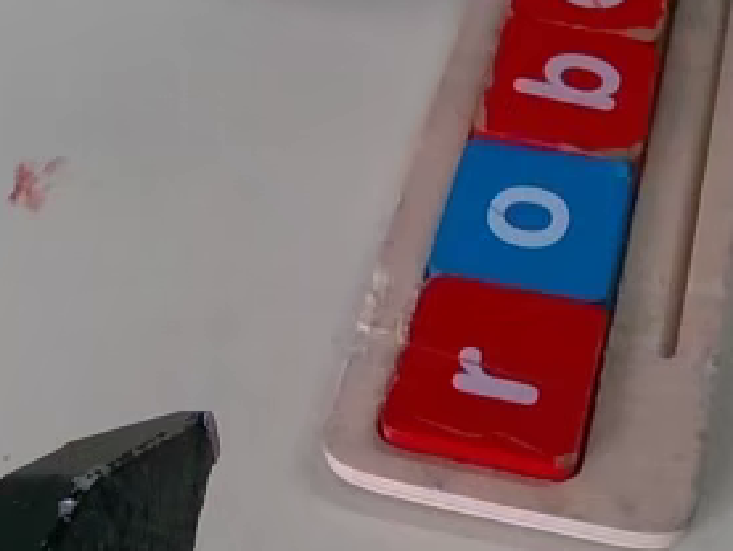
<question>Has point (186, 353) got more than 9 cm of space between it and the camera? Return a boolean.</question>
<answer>true</answer>
